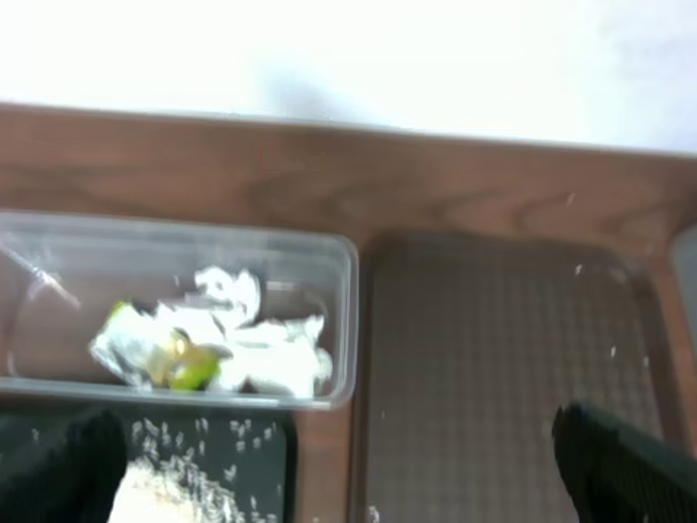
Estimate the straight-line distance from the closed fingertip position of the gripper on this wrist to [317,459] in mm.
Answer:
337

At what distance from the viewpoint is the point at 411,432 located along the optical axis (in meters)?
0.42

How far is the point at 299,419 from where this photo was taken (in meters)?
0.41

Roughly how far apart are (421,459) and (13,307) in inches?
15.44

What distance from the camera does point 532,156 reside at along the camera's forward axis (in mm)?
553

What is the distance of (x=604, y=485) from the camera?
0.08 m

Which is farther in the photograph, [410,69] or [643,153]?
[643,153]

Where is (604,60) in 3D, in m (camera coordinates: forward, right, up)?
(0.448, 0.242, 0.190)

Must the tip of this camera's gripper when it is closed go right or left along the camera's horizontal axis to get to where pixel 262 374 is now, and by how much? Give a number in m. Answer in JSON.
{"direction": "left", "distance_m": 0.070}

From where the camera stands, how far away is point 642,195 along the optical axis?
54.5 centimetres

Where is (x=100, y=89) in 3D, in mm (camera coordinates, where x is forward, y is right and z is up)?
(503, -269, 187)

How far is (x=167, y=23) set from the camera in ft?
1.40

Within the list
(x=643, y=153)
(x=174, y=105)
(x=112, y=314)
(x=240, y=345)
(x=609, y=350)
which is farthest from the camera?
(x=643, y=153)

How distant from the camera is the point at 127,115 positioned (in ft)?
1.73

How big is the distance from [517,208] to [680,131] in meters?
0.21

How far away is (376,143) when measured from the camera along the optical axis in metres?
0.54

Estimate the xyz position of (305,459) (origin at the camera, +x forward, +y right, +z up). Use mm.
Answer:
(402, -37, -170)

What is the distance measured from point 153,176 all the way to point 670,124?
0.57m

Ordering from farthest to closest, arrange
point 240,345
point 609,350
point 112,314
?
1. point 609,350
2. point 112,314
3. point 240,345

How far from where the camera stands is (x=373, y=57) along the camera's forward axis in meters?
0.46

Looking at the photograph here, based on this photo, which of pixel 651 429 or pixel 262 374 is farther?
pixel 651 429

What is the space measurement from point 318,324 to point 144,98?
32.9 centimetres

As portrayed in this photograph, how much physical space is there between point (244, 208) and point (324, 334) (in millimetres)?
160

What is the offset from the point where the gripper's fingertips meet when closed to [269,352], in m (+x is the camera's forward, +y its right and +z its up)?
(0.296, -0.062, -0.042)

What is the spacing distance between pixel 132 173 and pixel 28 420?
0.26m

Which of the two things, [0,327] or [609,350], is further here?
[609,350]

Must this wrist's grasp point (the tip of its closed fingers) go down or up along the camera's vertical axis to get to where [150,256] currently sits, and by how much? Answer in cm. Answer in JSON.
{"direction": "up", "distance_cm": 3.8}
